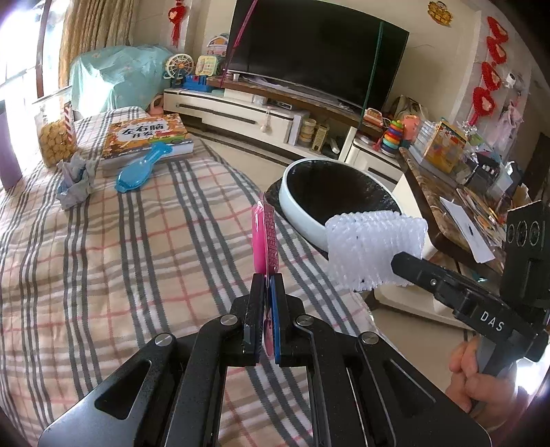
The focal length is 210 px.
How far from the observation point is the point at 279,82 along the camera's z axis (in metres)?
1.264

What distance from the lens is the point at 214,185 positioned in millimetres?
266

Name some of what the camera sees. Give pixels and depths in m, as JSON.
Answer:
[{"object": "bin", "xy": [309, 222], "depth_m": 0.234}, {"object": "plaid-covered table", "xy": [120, 258], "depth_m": 0.175}, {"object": "picture book", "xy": [147, 135], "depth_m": 0.313}, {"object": "flat pink plastic package", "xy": [264, 237], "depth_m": 0.118}, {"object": "TV stand", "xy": [275, 113], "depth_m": 1.231}, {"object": "blue paddle-shaped toy", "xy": [141, 168], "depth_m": 0.245}]

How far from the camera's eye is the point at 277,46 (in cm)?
106.3

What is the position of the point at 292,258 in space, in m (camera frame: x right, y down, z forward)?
(0.029, 0.033, 0.216)

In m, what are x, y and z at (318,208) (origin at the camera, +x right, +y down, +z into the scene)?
(0.105, -0.035, 0.404)

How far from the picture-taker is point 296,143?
1.344m

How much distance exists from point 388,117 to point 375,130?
0.221 metres

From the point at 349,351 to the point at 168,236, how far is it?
197 mm

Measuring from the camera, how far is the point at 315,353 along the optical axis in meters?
0.061

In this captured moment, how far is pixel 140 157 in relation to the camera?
0.904 ft

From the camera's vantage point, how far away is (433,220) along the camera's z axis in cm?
46.7

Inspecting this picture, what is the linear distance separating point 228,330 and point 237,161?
4.318ft

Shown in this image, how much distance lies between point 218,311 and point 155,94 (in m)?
1.883

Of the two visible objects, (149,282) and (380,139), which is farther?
(380,139)

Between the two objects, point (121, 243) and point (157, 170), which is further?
point (157, 170)

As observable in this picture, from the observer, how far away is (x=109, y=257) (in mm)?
171

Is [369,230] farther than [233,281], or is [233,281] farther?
[233,281]
